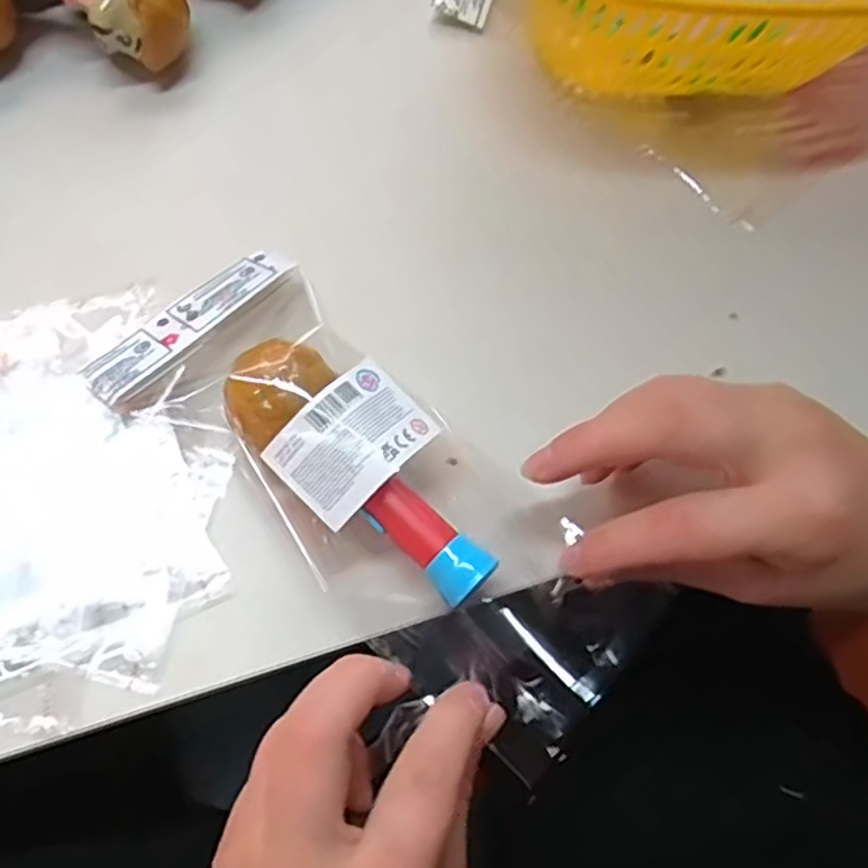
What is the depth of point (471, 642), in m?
0.260
